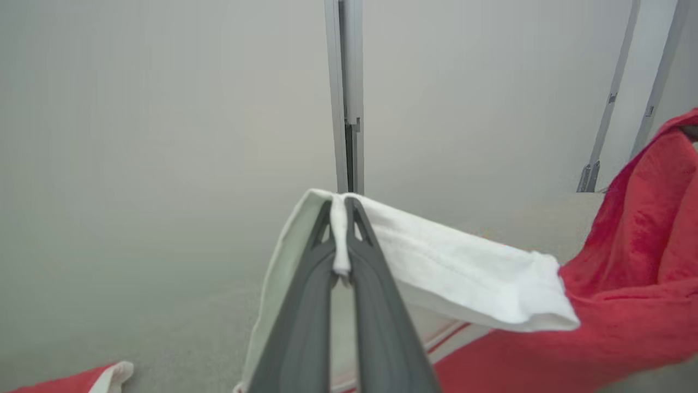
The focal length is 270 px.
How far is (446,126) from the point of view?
0.745 metres

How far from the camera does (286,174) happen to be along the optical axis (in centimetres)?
63.7

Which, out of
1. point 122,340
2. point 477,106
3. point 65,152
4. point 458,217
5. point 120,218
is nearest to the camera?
point 122,340

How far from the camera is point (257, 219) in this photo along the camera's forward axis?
657 mm

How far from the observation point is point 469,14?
63.4cm

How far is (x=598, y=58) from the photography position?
0.825 m

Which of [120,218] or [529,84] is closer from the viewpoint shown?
[120,218]

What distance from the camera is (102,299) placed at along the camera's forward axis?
60.4 cm

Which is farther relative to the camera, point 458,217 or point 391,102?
point 458,217

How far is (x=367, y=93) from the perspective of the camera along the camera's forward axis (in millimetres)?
636

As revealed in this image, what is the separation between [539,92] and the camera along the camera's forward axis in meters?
0.802

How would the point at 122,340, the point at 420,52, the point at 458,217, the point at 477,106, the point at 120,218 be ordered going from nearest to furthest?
the point at 122,340 → the point at 120,218 → the point at 420,52 → the point at 477,106 → the point at 458,217

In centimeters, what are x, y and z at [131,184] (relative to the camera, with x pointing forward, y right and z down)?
(53.4, -45.7, -4.7)

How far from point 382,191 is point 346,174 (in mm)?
130

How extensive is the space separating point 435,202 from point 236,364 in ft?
2.412

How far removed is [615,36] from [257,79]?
1.134 m

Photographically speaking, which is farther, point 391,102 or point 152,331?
point 391,102

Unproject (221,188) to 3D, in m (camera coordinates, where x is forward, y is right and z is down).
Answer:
(0.598, -0.296, -0.042)

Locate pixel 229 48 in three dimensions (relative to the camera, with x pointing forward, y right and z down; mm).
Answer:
(500, -235, -305)

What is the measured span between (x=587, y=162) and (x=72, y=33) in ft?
5.076

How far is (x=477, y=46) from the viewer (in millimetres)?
676

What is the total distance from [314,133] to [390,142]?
0.212 m

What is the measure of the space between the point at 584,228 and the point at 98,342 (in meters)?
0.679
